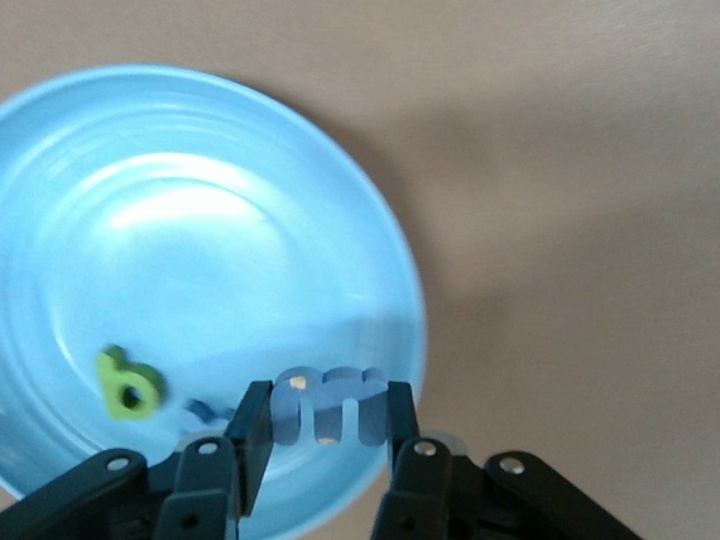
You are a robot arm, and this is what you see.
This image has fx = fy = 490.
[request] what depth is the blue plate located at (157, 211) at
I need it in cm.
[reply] 19.9
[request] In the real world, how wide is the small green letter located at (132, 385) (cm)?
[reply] 2.4
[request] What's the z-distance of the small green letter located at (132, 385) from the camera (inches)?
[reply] 8.1
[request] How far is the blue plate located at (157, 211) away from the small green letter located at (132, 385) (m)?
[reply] 0.075
